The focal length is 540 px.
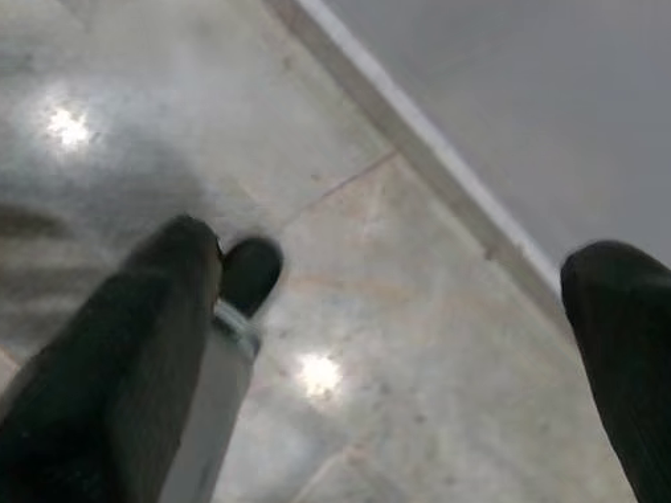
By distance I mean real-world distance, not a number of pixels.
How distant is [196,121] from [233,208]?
110mm

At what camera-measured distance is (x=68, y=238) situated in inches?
23.77

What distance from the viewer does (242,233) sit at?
632 mm

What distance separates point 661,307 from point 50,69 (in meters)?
0.667

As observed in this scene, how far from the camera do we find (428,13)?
1.330ft

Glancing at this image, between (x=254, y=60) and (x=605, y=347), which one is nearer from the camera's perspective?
(x=605, y=347)

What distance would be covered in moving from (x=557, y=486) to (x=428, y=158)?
0.469m

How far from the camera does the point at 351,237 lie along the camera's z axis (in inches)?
25.60

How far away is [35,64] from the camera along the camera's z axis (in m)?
0.588

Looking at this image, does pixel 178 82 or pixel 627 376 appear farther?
pixel 178 82

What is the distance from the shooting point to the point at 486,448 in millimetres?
690

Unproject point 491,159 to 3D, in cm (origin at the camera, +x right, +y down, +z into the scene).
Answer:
(15.3, -9.0, 51.7)

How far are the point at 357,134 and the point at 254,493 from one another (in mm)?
449

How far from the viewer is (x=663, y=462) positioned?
7.2 centimetres

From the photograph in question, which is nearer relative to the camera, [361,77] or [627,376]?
[627,376]

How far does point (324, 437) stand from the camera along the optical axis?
0.658 m

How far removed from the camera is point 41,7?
58.5cm

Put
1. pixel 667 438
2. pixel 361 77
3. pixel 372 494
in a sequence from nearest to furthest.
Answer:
pixel 667 438, pixel 361 77, pixel 372 494

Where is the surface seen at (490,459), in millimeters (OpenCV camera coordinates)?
(200, 269, 692)

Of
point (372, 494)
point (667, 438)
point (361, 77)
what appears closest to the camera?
point (667, 438)

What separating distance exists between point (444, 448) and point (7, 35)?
0.706 m

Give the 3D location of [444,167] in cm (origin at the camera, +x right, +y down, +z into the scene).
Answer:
(12.1, -9.3, 58.9)

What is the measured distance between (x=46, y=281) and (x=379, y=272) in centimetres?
38.2
